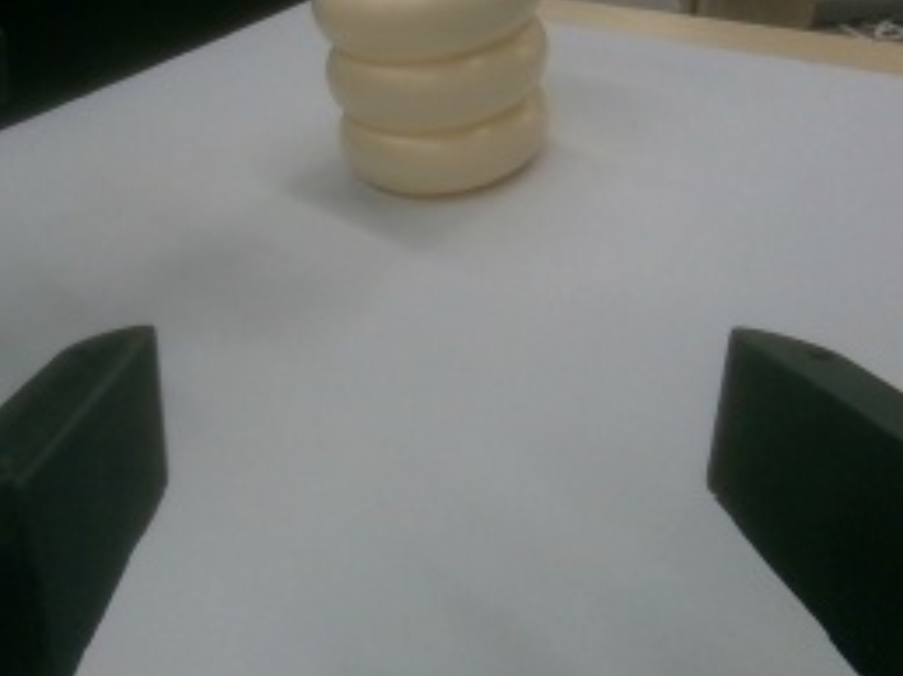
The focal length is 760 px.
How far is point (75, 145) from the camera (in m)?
0.471
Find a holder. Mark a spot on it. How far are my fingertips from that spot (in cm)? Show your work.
Where the fingertips would meet: pixel (426, 359), depth ≈ 11.2 cm
Holder: pixel (432, 57), depth ≈ 31.3 cm
Forward = object depth - fingertip depth = 31.3 - 11.2 = 20.1 cm
Right of the fingertips ≈ 1.8 cm
Down from the fingertips ≈ -11.2 cm
Total distance = √(forward² + right² + down²) = √(20.1² + 1.8² + (-11.2)²) = 23.1 cm
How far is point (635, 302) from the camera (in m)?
0.277
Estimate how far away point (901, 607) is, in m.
0.072
